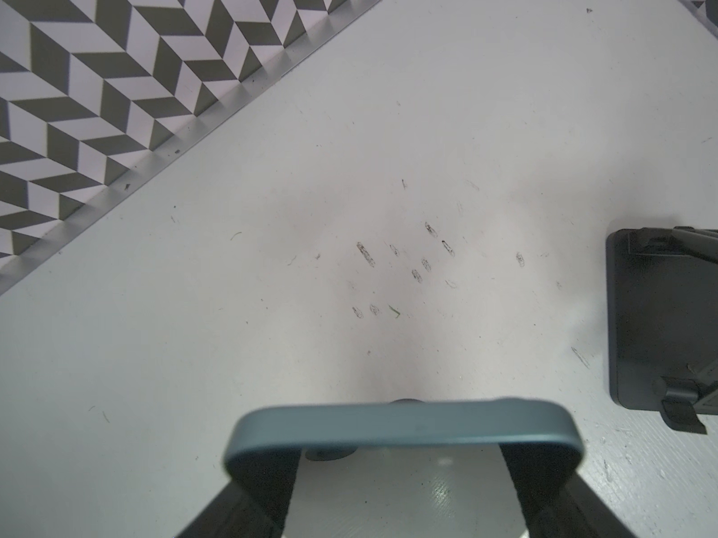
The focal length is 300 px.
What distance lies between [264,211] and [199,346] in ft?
0.368

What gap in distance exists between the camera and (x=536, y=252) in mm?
203

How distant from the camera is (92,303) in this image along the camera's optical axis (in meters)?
0.281

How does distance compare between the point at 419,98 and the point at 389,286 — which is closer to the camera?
the point at 389,286

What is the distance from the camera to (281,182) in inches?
10.25

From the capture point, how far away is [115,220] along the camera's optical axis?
11.47 inches

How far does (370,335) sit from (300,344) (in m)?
0.054

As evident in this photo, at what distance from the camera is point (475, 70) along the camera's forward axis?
238 millimetres

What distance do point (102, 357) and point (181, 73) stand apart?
0.226 metres

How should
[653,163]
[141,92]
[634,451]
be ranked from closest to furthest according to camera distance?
[634,451], [653,163], [141,92]

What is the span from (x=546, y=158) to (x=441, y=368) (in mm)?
168

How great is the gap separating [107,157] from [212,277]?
13.9 cm

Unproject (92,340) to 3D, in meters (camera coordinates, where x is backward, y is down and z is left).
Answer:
(-0.275, 0.056, 0.215)

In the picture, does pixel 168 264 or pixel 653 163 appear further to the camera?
pixel 168 264

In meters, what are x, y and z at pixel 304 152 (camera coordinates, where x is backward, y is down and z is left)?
(-0.260, -0.090, 0.042)

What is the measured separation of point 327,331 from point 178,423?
5.25 inches

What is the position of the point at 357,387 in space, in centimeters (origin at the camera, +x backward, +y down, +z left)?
(-21.7, 8.2, -0.1)

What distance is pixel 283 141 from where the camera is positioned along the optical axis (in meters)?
0.267

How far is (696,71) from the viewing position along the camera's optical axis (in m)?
0.197

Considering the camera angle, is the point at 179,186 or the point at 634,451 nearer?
the point at 634,451

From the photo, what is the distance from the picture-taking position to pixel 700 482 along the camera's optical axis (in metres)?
0.156

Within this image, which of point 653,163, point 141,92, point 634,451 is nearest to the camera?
point 634,451

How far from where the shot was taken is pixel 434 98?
0.241 m
